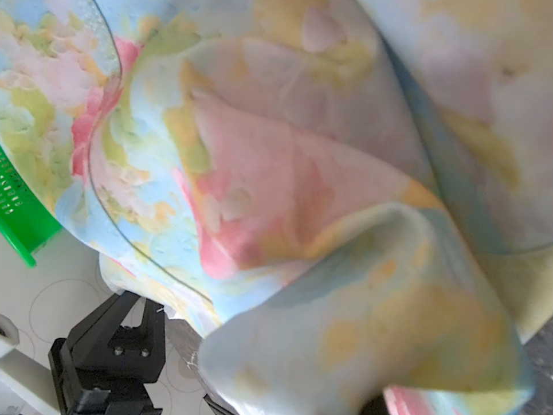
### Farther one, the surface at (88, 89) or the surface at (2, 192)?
the surface at (2, 192)

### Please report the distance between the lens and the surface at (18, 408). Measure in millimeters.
324 mm

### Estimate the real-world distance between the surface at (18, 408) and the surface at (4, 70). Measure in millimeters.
231 mm

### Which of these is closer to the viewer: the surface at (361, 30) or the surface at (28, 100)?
the surface at (361, 30)

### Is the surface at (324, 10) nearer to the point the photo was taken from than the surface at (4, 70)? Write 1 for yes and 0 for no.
1

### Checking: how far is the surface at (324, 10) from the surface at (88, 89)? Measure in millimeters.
147 mm

